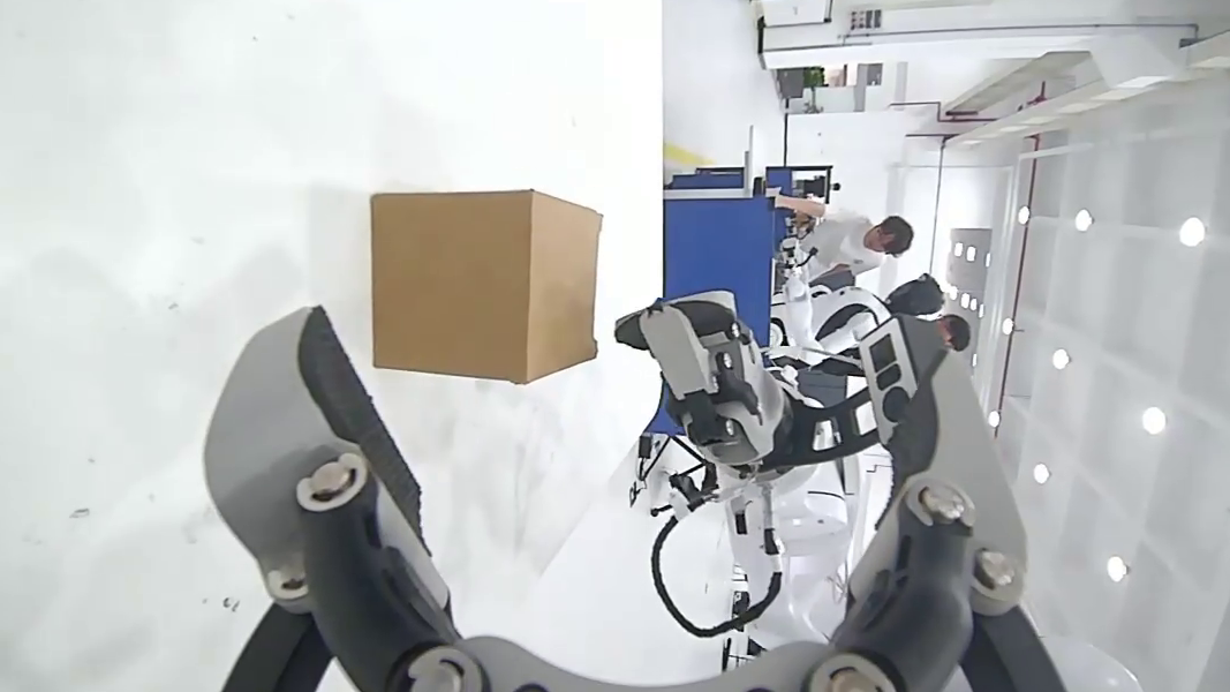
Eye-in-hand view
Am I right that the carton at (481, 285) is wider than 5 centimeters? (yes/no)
yes
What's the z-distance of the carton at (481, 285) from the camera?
23.7 centimeters
